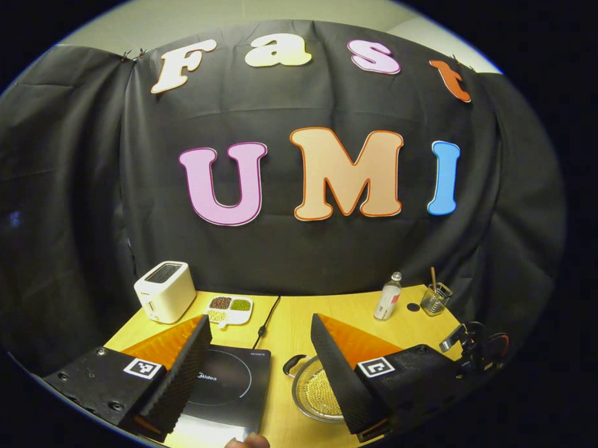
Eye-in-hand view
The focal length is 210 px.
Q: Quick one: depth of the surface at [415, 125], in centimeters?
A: 51.2 centimeters
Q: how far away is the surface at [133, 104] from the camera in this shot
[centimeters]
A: 46.3 centimeters
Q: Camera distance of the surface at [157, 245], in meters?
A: 0.626 meters
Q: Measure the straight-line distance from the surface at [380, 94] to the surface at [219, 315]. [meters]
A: 0.924 meters
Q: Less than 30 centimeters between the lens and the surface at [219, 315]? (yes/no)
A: no
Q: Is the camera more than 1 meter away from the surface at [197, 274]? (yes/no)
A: no
